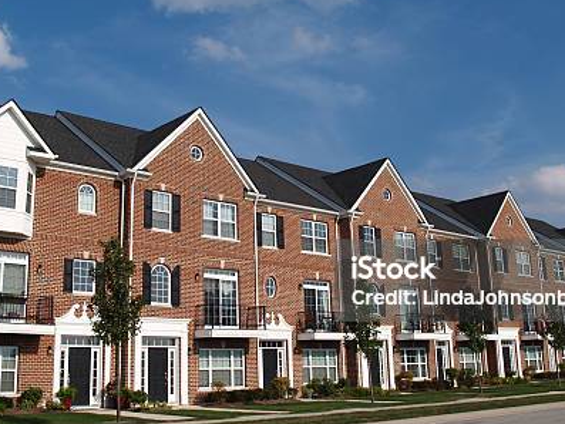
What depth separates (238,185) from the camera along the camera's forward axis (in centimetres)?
3278

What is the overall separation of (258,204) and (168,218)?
539 centimetres

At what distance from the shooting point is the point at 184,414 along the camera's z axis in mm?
24247

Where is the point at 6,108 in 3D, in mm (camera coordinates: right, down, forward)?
(-9658, -3601, 25578)

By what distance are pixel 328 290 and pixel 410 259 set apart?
656 centimetres

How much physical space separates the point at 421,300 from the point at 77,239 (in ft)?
68.9

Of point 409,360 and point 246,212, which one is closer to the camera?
point 246,212

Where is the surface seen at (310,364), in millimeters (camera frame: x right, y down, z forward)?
(1284, 6966, 34499)

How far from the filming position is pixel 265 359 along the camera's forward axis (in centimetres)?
3254

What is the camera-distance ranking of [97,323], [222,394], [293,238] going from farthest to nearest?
[293,238], [222,394], [97,323]

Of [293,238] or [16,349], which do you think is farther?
[293,238]

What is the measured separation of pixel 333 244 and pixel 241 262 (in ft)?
22.0

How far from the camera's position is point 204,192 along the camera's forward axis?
31529 mm

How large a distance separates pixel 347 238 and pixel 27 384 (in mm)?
17804

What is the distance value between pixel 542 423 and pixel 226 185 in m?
17.0

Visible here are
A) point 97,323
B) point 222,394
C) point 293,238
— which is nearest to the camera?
point 97,323

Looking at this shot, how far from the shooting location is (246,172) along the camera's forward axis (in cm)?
3582

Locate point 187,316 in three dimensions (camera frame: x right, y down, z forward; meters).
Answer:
(-3.80, 4.15, 29.78)

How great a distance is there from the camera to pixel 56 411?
24.6 m

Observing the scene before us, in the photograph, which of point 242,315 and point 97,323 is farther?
point 242,315

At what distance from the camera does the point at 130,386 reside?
2773 cm

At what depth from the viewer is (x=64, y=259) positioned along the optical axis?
1061 inches

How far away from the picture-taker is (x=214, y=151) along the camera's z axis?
32194 mm
